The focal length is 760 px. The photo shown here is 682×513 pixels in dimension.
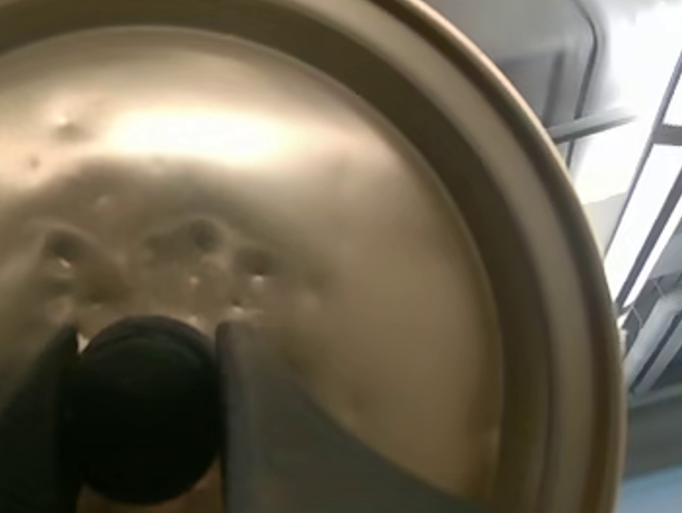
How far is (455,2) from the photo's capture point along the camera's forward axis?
5.902ft

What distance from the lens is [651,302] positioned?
3.660m

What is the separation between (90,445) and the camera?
0.393 ft

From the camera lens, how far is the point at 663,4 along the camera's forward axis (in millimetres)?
1754

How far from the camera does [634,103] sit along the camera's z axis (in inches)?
76.94

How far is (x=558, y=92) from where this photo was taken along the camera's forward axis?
1.848 metres

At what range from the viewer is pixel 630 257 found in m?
2.544

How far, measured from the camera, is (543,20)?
1760 millimetres

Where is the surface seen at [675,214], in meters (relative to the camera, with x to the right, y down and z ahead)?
(0.972, -0.129, 2.346)

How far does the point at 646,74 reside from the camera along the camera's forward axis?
6.121 ft
